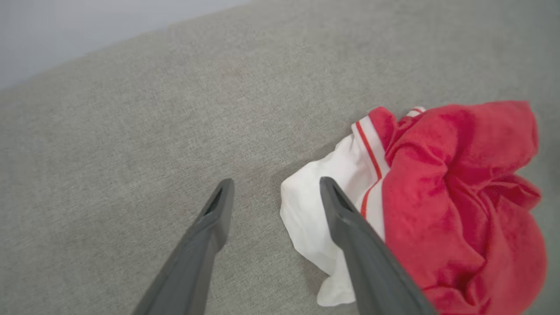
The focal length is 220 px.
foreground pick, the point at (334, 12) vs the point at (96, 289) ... point at (96, 289)
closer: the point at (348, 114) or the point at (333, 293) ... point at (333, 293)
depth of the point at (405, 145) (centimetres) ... 15.4
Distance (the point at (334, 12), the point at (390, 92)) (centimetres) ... 13.2
